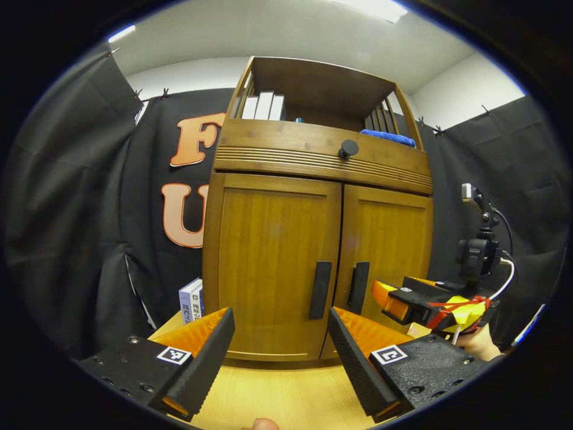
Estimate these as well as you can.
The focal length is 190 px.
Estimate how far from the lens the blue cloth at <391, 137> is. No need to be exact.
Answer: 0.45 m
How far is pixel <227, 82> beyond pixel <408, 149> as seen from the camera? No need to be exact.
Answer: 0.49 m
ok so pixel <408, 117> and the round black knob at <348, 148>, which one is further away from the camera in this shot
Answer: pixel <408, 117>
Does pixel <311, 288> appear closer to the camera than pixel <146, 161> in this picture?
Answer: yes
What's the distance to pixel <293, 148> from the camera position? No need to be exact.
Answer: 0.39 m
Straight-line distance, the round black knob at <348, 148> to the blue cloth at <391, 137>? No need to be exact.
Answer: 0.22 m
